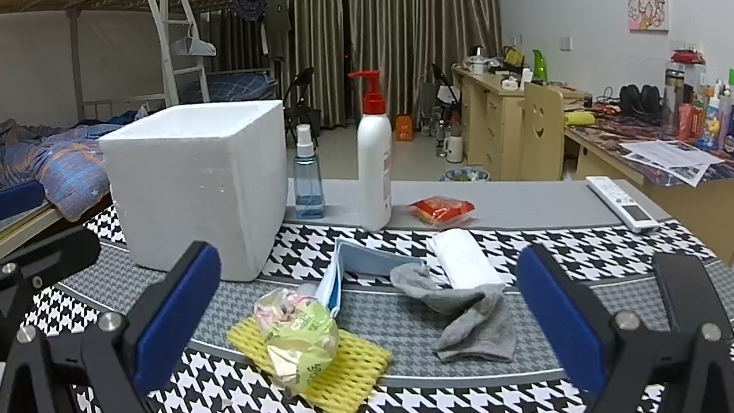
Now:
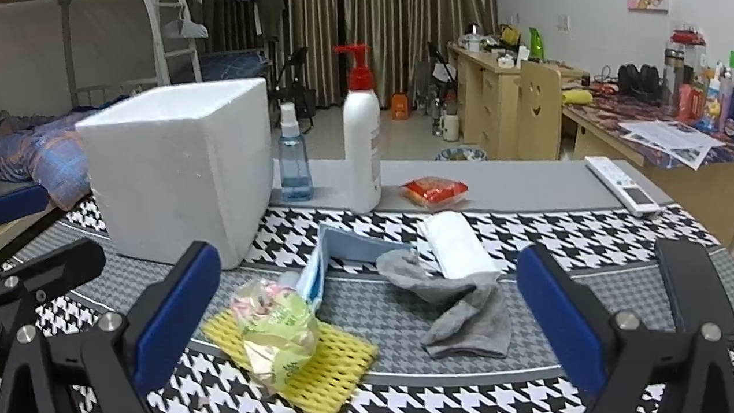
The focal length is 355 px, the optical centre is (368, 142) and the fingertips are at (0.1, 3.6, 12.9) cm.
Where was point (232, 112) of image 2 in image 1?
[253, 132]
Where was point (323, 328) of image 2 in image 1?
[342, 334]
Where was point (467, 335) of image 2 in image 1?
[476, 341]
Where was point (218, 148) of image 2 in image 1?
[240, 166]
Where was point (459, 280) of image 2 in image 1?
[467, 290]
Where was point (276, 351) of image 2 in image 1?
[299, 354]
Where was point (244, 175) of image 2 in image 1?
[262, 192]
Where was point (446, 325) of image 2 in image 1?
[456, 332]
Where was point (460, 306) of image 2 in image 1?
[469, 314]
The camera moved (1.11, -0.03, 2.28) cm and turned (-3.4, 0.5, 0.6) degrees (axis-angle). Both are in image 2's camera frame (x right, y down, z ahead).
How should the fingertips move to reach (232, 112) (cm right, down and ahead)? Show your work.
In image 1: (253, 132)
Lens distortion: too large to triangulate
Estimated depth ~ 32.2 cm
Right of the camera ~ -13.1 cm
Down from the camera ~ -2.9 cm
Offset = (right, down, depth) - fingertips = (-13.1, -2.9, 32.2) - (0.1, 3.6, 12.9) = (-13.2, -6.5, 19.3) cm
Is that point where the fingertips would close? no
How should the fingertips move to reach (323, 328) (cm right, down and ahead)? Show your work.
In image 1: (342, 334)
Lens distortion: too large to triangulate
Estimated depth ~ 23.6 cm
Right of the camera ~ -3.3 cm
Down from the camera ~ 13.7 cm
Offset = (right, down, depth) - fingertips = (-3.3, 13.7, 23.6) - (0.1, 3.6, 12.9) = (-3.4, 10.1, 10.7) cm
Is that point where the fingertips would close? no
